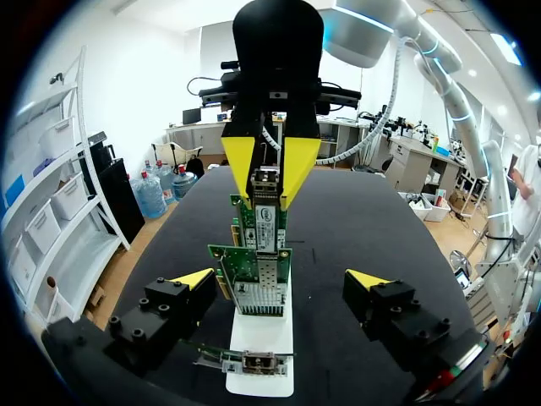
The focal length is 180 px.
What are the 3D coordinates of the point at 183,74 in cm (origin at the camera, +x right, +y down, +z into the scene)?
(-166.0, -230.0, 212.7)

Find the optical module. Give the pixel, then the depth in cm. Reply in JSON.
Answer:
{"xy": [264, 181], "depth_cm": 10.9}

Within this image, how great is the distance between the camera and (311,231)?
367 millimetres

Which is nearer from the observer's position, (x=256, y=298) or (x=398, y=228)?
(x=256, y=298)

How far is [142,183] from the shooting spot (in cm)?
134.6

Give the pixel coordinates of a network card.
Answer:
(255, 227)

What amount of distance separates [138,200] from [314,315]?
1889mm

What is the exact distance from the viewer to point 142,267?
254 millimetres

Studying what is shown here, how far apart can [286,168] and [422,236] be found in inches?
17.15

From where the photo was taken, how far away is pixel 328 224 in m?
0.384

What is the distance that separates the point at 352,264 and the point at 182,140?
10.557ft

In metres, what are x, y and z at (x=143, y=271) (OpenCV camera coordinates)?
(-0.256, 0.123, 0.246)

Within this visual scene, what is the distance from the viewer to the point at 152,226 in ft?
4.683

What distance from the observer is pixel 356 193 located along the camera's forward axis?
50.8 centimetres

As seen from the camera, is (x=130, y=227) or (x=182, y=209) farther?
(x=130, y=227)

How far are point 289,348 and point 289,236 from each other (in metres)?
0.216

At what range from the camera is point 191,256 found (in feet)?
0.967

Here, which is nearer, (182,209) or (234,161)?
(234,161)

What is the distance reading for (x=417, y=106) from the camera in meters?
2.060
